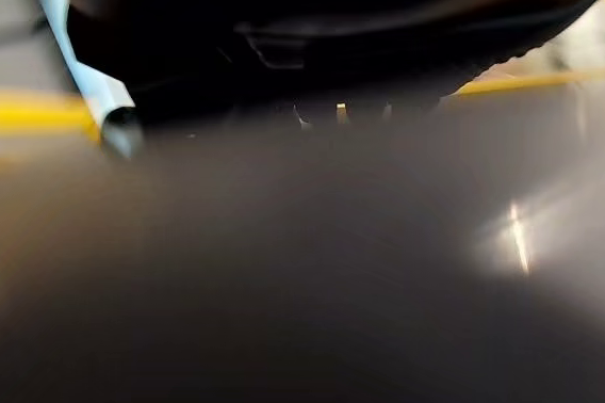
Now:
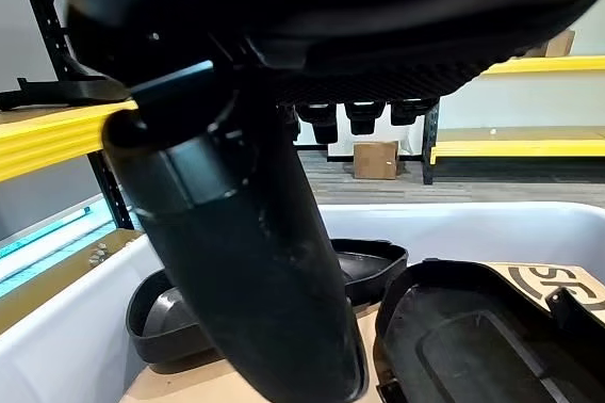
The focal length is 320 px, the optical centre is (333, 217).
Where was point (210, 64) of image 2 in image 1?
moved
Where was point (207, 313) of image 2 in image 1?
on the gripper
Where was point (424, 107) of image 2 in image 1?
on the gripper
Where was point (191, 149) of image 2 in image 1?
moved
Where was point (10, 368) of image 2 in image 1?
out of view
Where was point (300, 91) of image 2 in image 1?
on the gripper
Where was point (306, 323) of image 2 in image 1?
moved
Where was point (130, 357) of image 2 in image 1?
out of view
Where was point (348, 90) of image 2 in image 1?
on the gripper
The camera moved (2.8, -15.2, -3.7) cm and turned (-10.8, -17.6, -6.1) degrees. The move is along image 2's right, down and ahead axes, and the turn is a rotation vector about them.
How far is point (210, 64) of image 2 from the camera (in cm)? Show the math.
Match in image 1: it moved, so can't triangulate
Depth by eye ≈ 5.0 cm
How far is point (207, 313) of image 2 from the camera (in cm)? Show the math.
Match in image 1: it moves with the camera, so can't triangulate
Depth by eye ≈ 6.2 cm
